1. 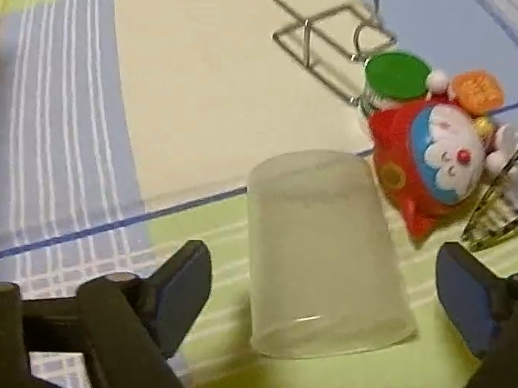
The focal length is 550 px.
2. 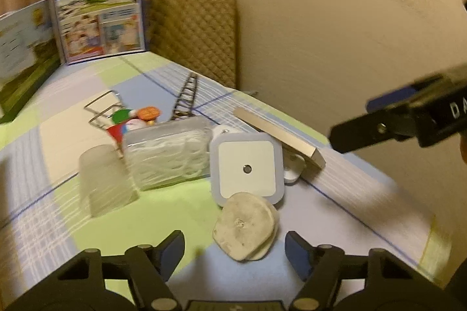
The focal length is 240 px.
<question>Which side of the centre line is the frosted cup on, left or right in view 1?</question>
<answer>Right.</answer>
